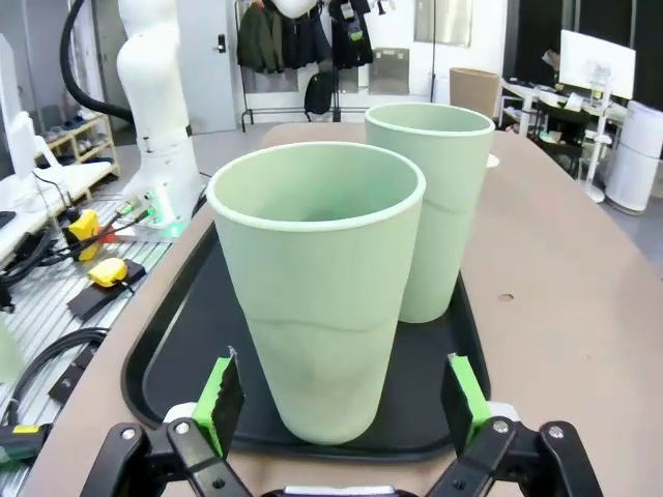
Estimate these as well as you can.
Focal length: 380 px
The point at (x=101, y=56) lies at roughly 3.684 meters from the camera.
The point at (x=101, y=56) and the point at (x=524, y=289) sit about 5.363 meters from each other.
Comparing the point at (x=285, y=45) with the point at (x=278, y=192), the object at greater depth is the point at (x=285, y=45).
